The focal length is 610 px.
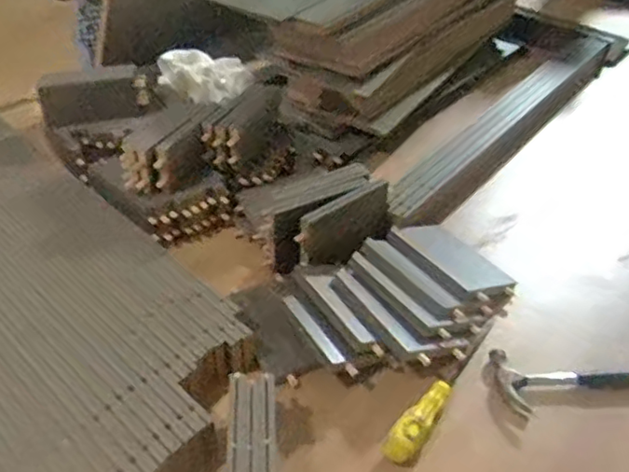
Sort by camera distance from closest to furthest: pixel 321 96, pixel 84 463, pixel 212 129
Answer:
pixel 84 463 < pixel 212 129 < pixel 321 96

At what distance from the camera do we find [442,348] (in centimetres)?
72.2

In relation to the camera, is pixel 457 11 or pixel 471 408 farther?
pixel 457 11

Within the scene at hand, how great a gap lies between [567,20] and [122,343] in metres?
1.47

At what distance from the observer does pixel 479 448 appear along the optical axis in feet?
2.19

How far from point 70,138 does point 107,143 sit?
6.0 centimetres

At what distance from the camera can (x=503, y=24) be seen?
4.889 ft

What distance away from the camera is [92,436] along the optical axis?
0.59m

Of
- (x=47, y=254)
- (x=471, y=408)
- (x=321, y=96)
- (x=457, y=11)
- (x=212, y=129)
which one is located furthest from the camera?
(x=457, y=11)

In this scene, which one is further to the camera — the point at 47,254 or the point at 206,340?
the point at 47,254

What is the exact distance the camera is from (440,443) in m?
0.67

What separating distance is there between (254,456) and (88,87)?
72.6cm

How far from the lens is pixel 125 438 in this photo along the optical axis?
0.59 metres

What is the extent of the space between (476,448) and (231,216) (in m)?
0.48

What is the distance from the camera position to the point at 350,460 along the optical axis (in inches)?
25.43

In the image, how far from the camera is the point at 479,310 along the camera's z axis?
2.594 ft

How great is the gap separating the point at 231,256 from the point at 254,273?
0.06 metres

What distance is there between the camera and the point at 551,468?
25.38 inches

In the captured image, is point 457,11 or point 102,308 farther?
point 457,11

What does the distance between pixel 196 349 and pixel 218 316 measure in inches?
2.00

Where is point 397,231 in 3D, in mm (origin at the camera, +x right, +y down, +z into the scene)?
(118, -6, 869)

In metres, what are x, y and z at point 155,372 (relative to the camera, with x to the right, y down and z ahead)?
(-0.172, 0.147, 0.655)

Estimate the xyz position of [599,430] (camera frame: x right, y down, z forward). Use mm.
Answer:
(313, 213, 669)
